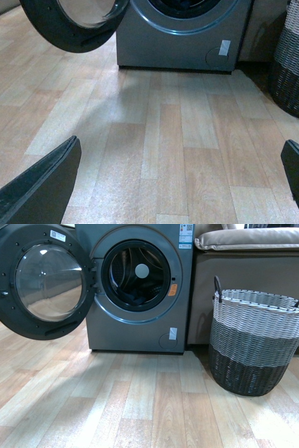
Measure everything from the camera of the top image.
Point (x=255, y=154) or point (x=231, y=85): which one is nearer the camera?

It looks like point (x=255, y=154) is nearer.

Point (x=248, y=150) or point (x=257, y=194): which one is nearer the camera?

It looks like point (x=257, y=194) is nearer.

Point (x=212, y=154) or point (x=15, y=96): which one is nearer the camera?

It looks like point (x=212, y=154) is nearer.

